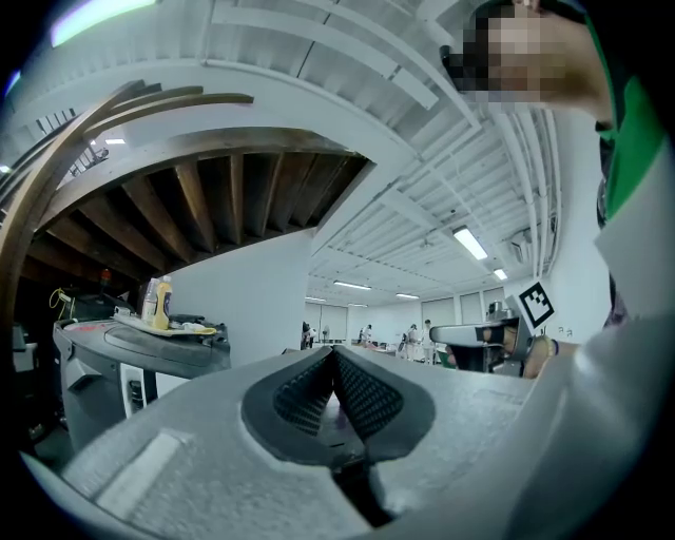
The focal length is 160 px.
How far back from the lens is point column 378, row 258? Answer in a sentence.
From the lens, point column 378, row 258 is about 320 centimetres away.

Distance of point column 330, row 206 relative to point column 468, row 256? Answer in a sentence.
The distance of point column 468, row 256 from point column 330, row 206 is about 263 centimetres.

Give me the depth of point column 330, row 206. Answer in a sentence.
The range from the camera to point column 330, row 206 is 187 centimetres.

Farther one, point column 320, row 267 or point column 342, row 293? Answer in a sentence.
Between point column 320, row 267 and point column 342, row 293, the object deeper in the scene is point column 342, row 293.

